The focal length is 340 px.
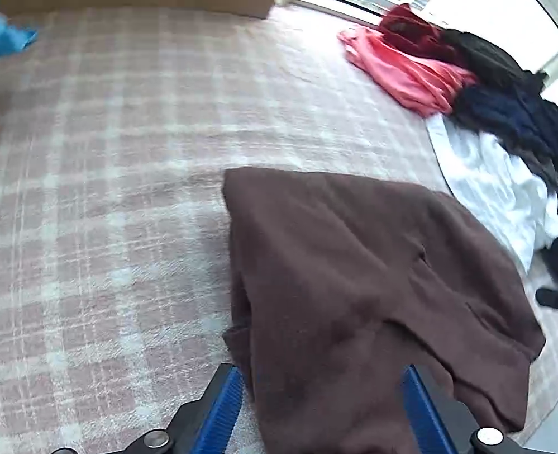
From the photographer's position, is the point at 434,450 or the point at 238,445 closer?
the point at 434,450

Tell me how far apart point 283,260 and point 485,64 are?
48.2 cm

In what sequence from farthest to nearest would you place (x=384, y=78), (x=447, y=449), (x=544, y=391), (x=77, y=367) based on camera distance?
(x=384, y=78)
(x=544, y=391)
(x=77, y=367)
(x=447, y=449)

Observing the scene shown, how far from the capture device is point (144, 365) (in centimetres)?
14.3

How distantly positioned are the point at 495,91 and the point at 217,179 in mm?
441

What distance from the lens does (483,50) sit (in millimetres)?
427

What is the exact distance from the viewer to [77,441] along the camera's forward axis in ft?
0.362

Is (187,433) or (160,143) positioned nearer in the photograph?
(187,433)

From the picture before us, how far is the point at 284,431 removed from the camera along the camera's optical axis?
0.140 m

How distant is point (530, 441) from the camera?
0.201 meters

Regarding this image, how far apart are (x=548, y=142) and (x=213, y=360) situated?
0.503 metres

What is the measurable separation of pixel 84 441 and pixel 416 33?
1.985 feet

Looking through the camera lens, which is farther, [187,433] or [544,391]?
[544,391]

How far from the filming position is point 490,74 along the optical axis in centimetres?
41.5

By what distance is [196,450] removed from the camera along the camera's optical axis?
0.065 m

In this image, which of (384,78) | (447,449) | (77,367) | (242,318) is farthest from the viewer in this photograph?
(384,78)

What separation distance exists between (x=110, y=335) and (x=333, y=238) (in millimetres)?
121

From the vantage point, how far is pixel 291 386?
0.147 meters

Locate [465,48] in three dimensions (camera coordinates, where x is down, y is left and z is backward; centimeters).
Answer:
(-28.9, -26.9, -42.0)

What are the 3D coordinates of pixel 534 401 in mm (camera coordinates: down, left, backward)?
(159, -242, -227)

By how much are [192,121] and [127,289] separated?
127 millimetres

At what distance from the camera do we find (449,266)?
0.724ft

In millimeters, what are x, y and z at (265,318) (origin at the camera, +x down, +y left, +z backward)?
(42, 7, -153)
